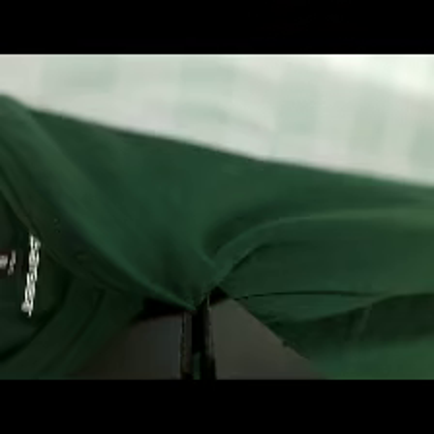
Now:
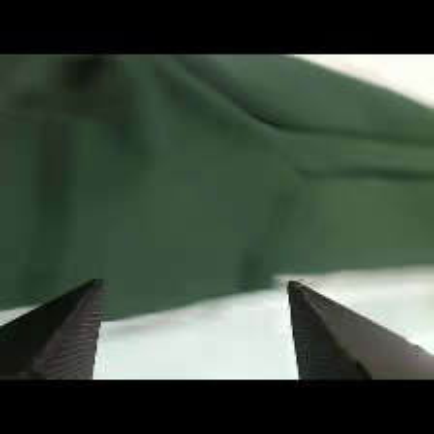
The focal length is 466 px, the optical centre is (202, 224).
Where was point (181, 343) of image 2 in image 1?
out of view
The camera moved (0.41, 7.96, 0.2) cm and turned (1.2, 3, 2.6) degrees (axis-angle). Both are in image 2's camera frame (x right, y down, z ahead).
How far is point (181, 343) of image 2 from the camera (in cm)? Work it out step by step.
Same point in image 1: out of view, so can't triangulate
Depth ≈ 33.4 cm
